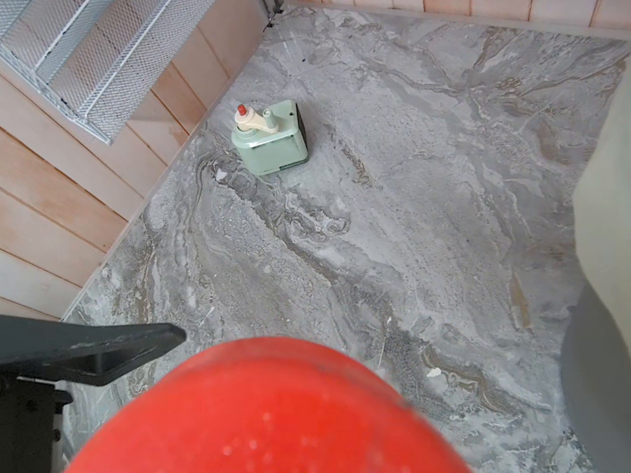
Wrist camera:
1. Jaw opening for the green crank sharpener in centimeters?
9.0
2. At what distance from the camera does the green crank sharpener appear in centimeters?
47.7
